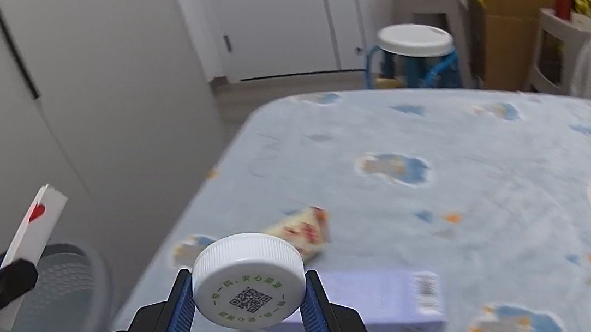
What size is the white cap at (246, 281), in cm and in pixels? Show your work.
Physical span ≈ 3.7 cm
Endpoints: (192, 281), (305, 281)
Span in the image = 305 - 192 = 113 px
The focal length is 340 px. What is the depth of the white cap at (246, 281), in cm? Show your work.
Depth = focal length × physical span / span in the image = 340 × 3.7 / 113 = 11.1 cm
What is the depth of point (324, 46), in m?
1.655
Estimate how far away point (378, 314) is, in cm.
20.3
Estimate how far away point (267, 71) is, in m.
1.902
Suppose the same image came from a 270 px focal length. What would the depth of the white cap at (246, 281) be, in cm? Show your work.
Depth = focal length × physical span / span in the image = 270 × 3.7 / 113 = 8.8 cm
